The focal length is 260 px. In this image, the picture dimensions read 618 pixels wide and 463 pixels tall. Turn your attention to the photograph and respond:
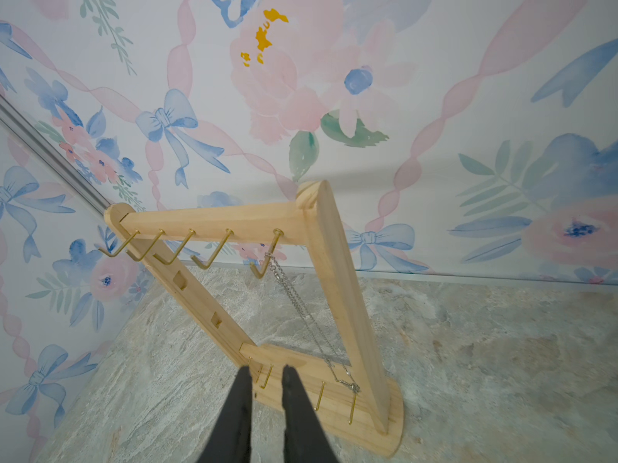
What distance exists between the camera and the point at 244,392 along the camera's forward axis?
0.077 m

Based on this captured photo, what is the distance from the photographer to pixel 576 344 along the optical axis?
38.2 cm

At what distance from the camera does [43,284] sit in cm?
54.5

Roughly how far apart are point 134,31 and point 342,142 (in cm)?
32.2

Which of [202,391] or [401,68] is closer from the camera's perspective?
[401,68]

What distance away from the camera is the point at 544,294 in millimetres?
430

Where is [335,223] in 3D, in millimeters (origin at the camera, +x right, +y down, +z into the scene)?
(14, -4, 156)

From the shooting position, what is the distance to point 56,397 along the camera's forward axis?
1.854 ft

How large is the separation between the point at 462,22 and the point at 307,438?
33.4cm

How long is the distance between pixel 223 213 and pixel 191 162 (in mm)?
357

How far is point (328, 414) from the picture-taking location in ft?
1.268

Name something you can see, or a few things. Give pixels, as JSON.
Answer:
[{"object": "silver necklace", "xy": [301, 308]}]

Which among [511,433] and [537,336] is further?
[537,336]

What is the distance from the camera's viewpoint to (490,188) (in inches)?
14.69

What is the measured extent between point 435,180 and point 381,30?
0.191 metres

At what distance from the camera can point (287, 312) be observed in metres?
0.532

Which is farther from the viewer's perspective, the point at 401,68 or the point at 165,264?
the point at 401,68

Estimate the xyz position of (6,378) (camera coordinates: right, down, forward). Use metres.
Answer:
(-0.669, 0.307, 0.481)
